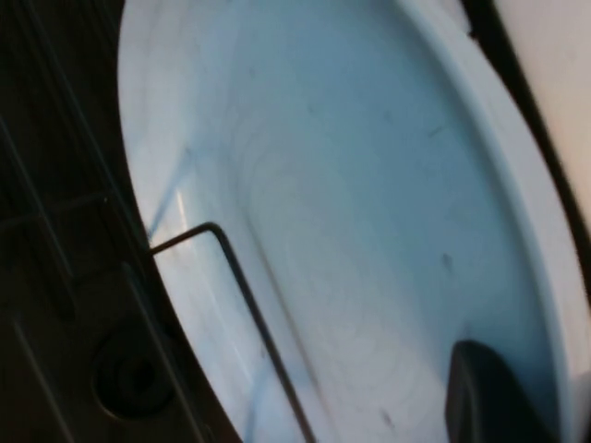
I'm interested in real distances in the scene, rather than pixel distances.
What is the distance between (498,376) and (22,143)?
0.791 ft

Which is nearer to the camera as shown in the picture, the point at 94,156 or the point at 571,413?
the point at 571,413

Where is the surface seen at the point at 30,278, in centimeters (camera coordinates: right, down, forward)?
(-11.6, 2.3, 25.4)

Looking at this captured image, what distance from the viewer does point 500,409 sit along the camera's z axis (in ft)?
0.284

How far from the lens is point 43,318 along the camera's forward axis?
0.253 meters

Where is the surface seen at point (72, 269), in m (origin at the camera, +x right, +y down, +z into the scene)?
(-0.101, 0.020, 0.263)

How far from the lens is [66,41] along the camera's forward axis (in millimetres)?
281

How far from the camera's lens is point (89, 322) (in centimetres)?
26.2

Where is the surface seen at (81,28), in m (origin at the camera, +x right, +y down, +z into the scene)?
(-0.104, -0.101, 0.285)

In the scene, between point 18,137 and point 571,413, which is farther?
point 18,137

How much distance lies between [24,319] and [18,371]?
22 mm

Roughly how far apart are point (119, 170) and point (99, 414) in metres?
0.117

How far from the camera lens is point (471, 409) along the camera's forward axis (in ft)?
0.299

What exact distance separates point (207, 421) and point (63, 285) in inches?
3.78

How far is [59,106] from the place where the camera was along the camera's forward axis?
0.902 ft

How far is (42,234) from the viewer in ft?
0.852

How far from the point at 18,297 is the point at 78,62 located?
120 mm

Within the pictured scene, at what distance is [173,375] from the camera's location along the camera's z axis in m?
0.275

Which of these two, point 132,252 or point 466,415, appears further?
point 132,252

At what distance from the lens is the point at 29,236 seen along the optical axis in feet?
0.841

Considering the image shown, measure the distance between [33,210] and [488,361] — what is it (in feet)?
0.731
